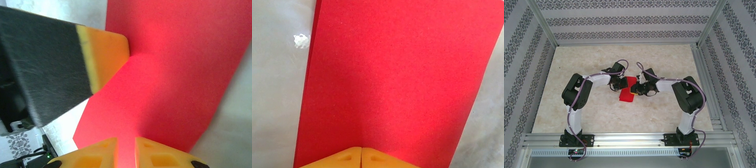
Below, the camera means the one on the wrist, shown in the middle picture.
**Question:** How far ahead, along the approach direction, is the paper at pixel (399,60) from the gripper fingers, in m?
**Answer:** 0.014 m in the pointing direction.

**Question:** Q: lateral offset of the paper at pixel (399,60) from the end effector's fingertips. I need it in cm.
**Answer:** I'd say 1.6 cm to the right.

